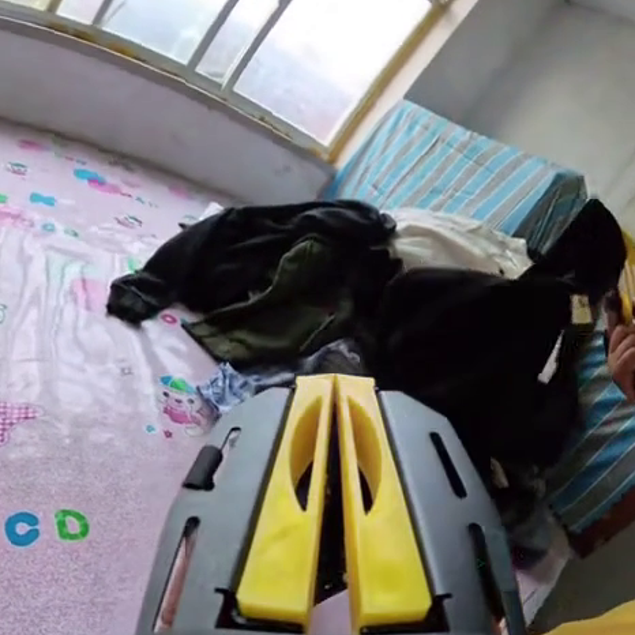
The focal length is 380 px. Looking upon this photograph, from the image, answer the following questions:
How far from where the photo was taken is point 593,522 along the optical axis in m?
1.11

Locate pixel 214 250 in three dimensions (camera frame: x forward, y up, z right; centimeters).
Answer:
(103.6, 19.0, -28.1)

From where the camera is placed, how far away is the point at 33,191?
3.439 ft

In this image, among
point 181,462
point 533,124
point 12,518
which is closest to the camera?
point 12,518

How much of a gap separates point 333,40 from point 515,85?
55.77 inches

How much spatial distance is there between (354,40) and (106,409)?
266.9 centimetres

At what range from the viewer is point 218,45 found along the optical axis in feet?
6.35

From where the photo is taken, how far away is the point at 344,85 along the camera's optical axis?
242.7cm

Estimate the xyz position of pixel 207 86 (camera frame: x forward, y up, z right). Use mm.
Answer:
(2035, 1387, -635)

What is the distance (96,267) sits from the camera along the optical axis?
90.8 cm

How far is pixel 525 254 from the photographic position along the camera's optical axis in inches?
50.10

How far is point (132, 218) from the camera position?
1.28 metres

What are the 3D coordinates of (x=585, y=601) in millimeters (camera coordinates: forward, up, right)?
(1404, -1492, 1512)

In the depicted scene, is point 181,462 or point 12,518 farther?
point 181,462

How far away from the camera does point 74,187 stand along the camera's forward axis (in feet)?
4.07

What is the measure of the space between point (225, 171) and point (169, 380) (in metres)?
1.79

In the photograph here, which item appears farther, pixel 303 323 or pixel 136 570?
pixel 303 323

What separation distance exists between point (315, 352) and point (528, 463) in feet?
2.58

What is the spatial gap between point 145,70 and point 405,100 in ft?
4.99

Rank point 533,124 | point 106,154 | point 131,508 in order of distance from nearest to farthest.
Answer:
point 131,508
point 106,154
point 533,124

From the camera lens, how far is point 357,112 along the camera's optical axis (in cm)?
257.0

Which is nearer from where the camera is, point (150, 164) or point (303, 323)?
point (303, 323)

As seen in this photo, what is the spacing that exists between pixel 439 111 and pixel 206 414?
9.112 feet
